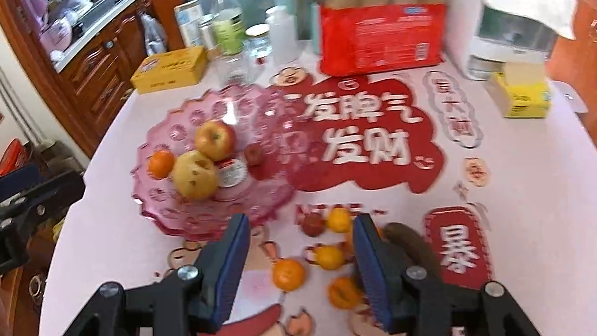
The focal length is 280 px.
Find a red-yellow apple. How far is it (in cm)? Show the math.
Location: (213, 137)
Endpoints: (198, 128), (233, 151)
Size in the image = sqrt((233 - 198)**2 + (151 - 128)**2) = 42 px
Physical size ~ 6.4 cm
Depth = focal length * physical size / size in the image = 280 * 6.4 / 42 = 42.7 cm
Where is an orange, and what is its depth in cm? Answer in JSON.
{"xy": [288, 271], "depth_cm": 28.9}
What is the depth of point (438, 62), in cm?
55.4
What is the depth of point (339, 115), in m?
0.48
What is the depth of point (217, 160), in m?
0.43
